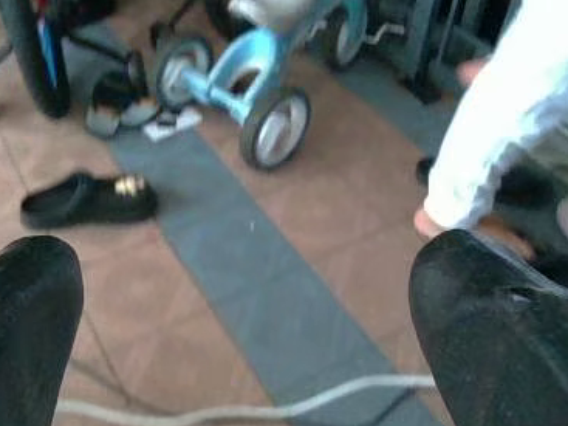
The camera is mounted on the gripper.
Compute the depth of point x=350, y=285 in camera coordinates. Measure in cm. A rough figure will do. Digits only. 106
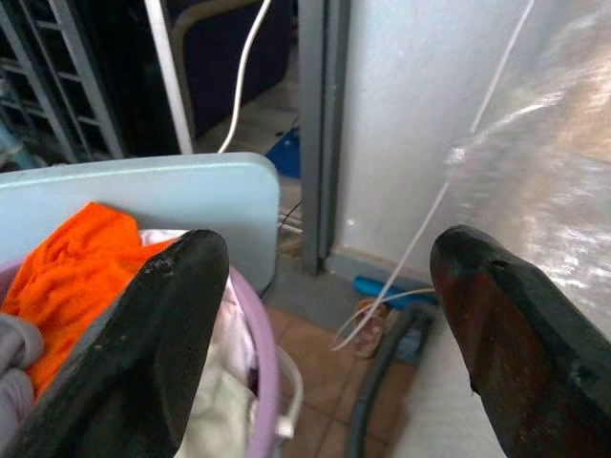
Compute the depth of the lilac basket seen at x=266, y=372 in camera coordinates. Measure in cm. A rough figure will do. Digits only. 28
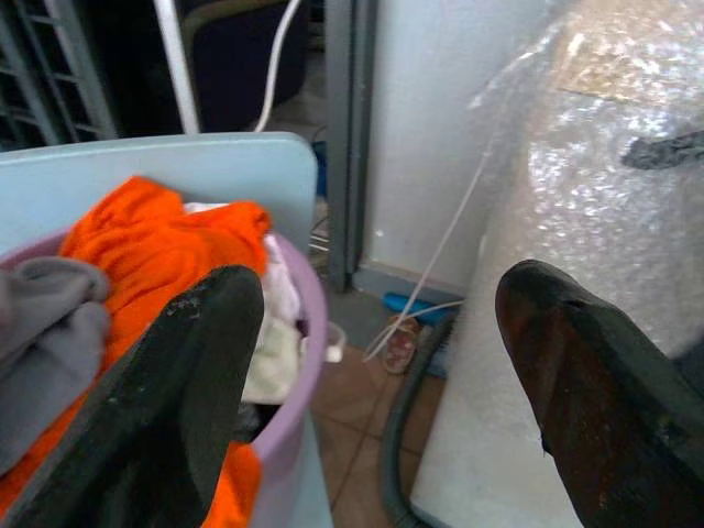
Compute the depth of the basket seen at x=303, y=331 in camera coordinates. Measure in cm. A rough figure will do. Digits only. 37
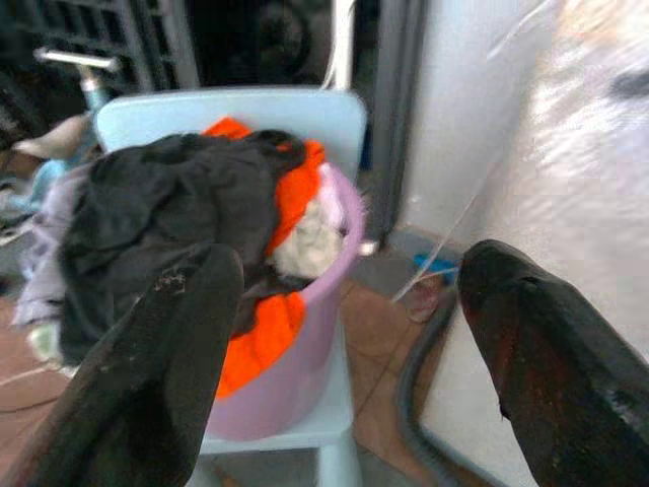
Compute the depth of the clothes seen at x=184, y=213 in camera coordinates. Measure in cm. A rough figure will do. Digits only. 36
